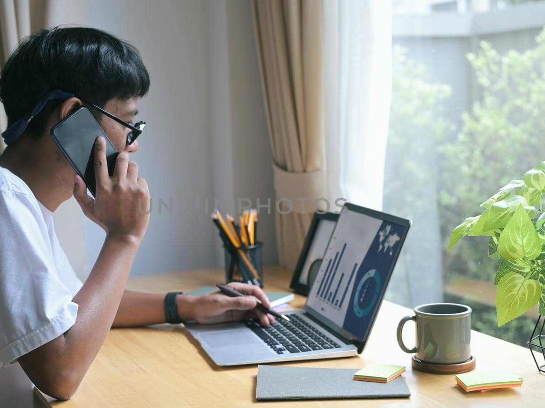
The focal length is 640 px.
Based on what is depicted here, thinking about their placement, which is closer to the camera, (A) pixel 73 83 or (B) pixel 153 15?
(A) pixel 73 83

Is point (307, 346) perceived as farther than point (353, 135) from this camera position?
No

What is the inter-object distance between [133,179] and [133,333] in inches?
15.2

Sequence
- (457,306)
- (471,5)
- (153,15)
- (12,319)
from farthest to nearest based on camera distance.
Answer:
(153,15)
(471,5)
(457,306)
(12,319)

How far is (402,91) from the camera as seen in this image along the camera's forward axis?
65.0 inches

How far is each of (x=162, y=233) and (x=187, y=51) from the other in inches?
23.4

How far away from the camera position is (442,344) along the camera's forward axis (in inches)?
41.4

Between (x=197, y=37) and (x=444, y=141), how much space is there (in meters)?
0.90

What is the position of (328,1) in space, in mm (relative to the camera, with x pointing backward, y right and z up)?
(-1693, 147, 536)

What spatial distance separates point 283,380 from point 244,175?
1.11 m

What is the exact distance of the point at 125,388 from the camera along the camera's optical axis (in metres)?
1.03

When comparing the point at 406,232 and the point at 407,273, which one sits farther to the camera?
the point at 407,273

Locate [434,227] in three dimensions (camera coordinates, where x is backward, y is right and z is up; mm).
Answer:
(-1652, 412, -59)

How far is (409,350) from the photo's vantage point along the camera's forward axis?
1.09 m

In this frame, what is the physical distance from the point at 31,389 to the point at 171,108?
111cm

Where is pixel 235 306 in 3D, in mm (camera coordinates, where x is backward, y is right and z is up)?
(-1349, -78, -216)

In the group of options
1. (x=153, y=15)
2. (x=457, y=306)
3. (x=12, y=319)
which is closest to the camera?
(x=12, y=319)

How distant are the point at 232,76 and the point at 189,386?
122cm

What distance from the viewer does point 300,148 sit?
1.83m

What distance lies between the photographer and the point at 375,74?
160 cm

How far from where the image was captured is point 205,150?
211 centimetres

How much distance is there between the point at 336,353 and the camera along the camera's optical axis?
3.76 ft

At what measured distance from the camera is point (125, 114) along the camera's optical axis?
3.89 feet
